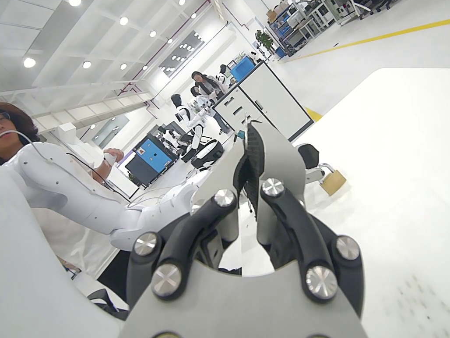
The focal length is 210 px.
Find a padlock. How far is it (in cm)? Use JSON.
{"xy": [334, 179], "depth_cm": 39.9}
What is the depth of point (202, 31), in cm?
609.9
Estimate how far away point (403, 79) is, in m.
0.498
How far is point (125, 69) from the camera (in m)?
5.956
